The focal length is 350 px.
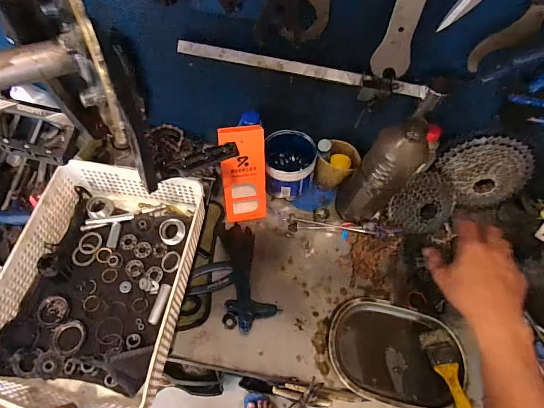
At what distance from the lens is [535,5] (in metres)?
0.413

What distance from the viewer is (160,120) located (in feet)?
2.024

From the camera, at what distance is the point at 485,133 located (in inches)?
24.22

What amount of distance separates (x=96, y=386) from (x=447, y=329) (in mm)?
548

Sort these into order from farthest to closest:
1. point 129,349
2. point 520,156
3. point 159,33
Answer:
point 520,156 → point 159,33 → point 129,349

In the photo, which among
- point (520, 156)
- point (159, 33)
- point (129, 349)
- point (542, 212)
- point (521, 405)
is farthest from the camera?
point (542, 212)

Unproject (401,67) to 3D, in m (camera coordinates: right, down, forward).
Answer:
(0.169, -0.179, 0.473)

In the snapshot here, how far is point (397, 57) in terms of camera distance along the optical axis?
0.466 meters

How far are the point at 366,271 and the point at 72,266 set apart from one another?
50.8 centimetres

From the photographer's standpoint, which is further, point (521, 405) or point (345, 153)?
point (345, 153)

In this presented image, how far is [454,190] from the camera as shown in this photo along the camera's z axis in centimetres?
67.4

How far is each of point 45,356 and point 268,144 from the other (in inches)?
19.77

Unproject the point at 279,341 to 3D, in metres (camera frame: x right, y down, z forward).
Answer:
(0.011, 0.230, 0.588)

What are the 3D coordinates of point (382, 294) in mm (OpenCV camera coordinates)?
(198, 164, 647)

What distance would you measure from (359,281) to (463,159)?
28.4cm

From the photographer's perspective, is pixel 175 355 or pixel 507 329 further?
pixel 175 355

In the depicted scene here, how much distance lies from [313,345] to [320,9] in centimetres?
50.4

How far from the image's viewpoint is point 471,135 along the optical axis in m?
0.626

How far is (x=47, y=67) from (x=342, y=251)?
56.1 centimetres

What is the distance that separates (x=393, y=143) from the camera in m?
0.509

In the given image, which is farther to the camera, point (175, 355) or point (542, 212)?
point (542, 212)

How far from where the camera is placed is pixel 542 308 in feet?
2.149

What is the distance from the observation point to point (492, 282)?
0.439 m
